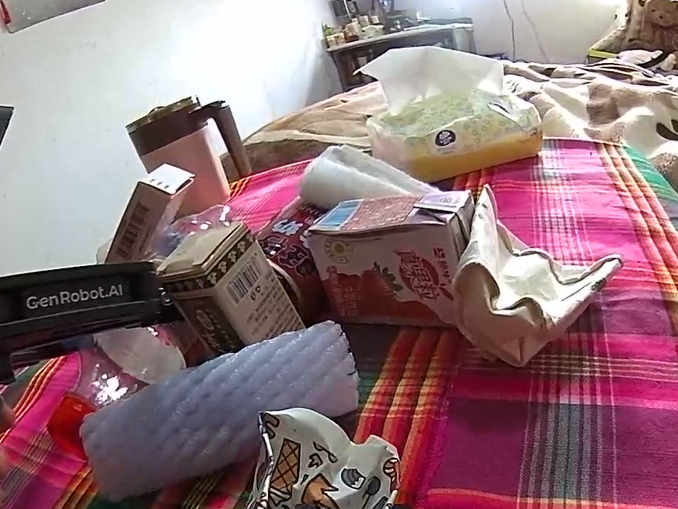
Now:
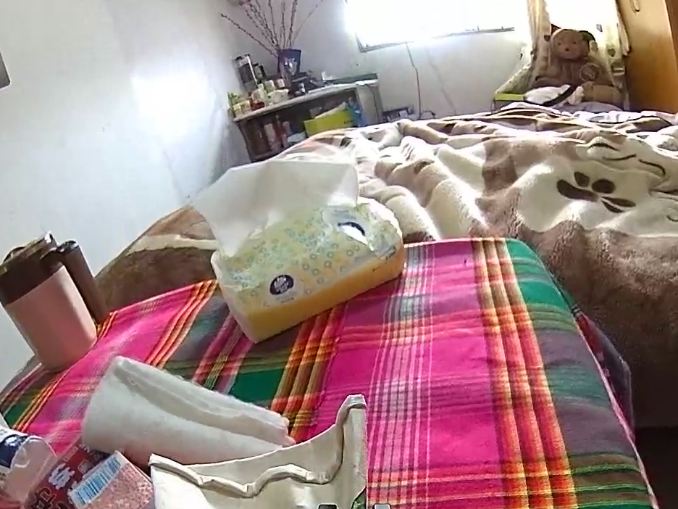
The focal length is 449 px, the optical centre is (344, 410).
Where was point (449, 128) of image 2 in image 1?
[549, 72]
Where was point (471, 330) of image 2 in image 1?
[608, 191]
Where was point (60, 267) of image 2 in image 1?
[209, 123]
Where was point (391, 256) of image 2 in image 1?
[534, 134]
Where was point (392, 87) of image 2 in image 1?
[487, 33]
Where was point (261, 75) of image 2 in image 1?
[355, 10]
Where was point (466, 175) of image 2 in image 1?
[572, 109]
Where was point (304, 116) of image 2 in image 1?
hidden
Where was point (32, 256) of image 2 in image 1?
[179, 110]
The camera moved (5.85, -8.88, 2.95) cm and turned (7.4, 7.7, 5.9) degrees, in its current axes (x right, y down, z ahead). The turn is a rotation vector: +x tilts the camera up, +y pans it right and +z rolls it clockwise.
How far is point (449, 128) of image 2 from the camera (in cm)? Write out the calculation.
Match in image 1: (549, 72)
Lens distortion: too large to triangulate
Depth ≈ 104.0 cm
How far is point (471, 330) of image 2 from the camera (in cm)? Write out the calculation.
Match in image 1: (608, 191)
Lens distortion: too large to triangulate
Depth ≈ 26.3 cm
